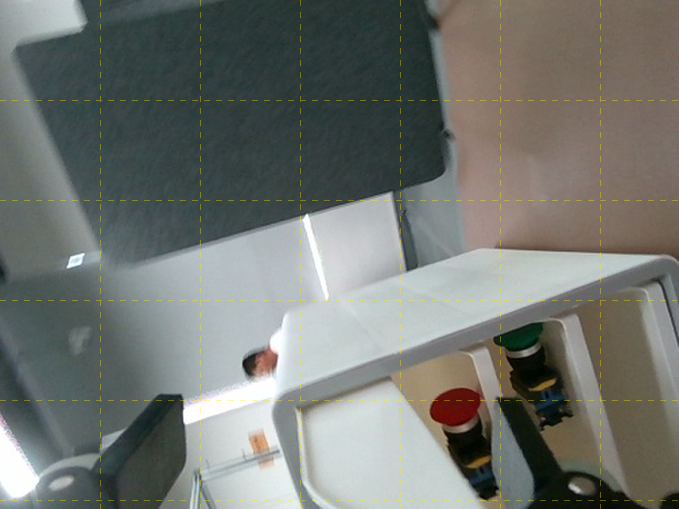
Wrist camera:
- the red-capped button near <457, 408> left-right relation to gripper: right
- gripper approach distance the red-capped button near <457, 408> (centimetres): 20.6
